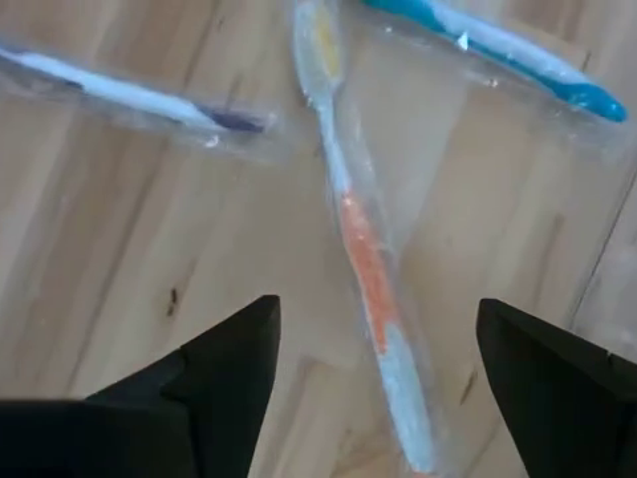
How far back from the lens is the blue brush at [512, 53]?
Maybe 158 millimeters.
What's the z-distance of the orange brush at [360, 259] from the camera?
Depth: 163 millimeters.
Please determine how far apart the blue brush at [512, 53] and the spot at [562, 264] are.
Around 83 millimeters.
